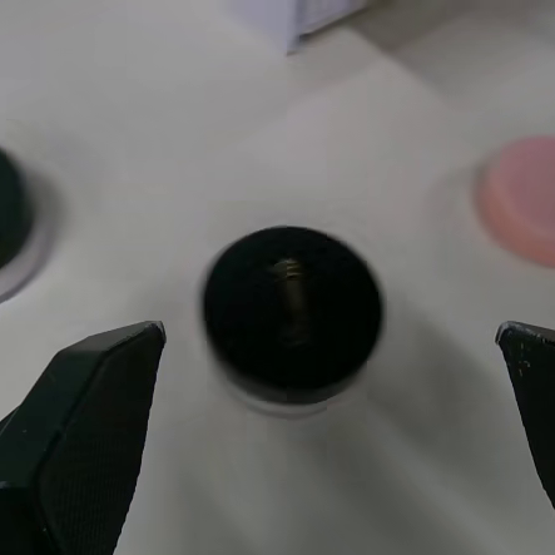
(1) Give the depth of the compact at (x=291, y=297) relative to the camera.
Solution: I'd estimate 0.14 metres.
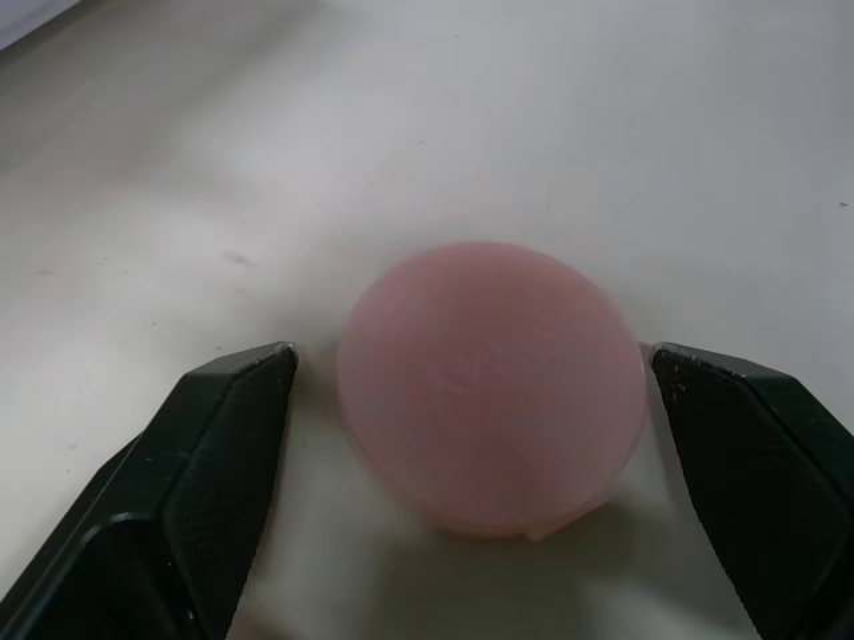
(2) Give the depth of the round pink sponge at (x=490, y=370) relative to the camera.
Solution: I'd estimate 0.09 metres.
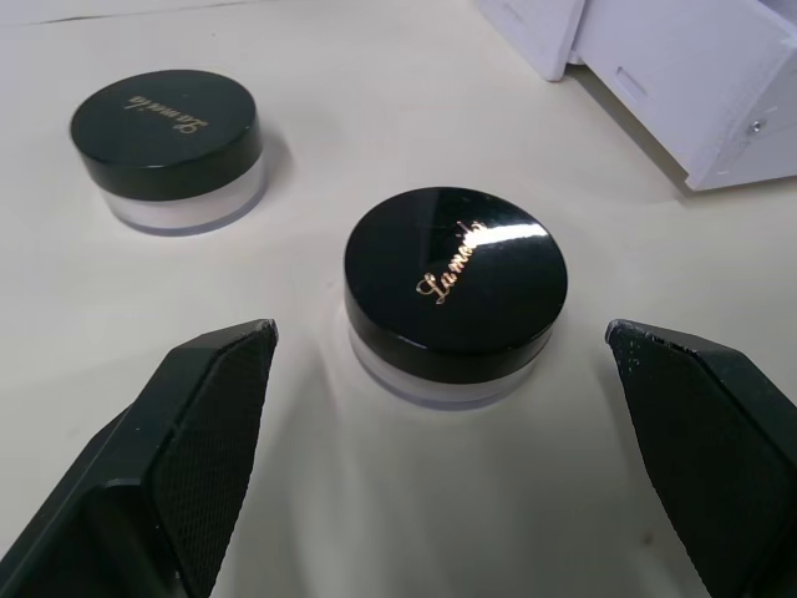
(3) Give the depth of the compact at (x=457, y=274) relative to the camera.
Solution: I'd estimate 0.11 metres.
